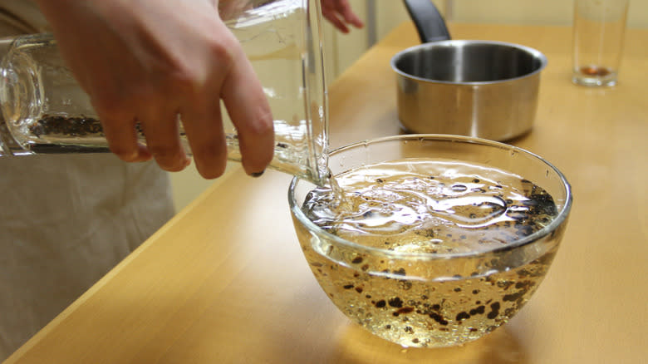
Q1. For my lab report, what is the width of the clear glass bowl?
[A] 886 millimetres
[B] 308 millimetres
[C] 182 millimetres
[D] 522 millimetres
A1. [C] 182 millimetres

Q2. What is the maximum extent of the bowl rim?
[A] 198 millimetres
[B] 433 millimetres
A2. [A] 198 millimetres

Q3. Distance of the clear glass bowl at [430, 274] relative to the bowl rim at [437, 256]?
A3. 18 millimetres.

